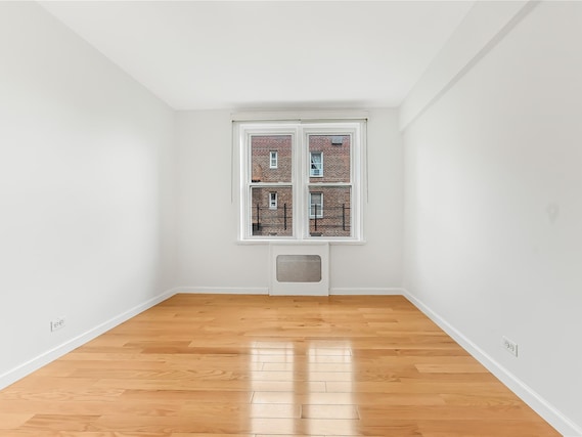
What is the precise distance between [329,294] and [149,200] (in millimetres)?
2550

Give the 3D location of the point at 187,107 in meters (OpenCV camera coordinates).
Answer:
(-1.38, -1.48, 4.67)

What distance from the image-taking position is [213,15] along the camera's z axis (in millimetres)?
2553

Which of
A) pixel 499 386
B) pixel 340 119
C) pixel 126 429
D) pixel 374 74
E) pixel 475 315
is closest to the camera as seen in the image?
pixel 126 429

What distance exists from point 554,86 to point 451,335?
2084mm

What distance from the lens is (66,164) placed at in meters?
2.71

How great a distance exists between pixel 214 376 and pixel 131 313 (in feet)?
5.98

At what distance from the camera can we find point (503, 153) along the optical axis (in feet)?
6.99

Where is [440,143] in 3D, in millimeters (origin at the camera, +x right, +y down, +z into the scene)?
(1427, -712, 3231)

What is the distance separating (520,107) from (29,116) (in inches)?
122

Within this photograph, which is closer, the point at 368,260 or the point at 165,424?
the point at 165,424

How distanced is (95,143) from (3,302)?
1.47 m

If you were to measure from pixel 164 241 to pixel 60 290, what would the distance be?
1770 mm

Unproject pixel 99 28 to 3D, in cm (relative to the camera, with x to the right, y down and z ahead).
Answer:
(-150, -150, 276)

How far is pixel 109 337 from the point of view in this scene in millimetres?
3053

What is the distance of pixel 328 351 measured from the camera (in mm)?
2632

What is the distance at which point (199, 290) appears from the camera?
186 inches

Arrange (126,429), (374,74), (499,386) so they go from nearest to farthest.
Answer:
(126,429), (499,386), (374,74)

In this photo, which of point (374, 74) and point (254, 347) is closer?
point (254, 347)

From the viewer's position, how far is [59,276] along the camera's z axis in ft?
8.71

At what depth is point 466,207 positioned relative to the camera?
2.65 meters

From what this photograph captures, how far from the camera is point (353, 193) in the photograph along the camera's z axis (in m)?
4.75

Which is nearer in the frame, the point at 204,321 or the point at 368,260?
the point at 204,321
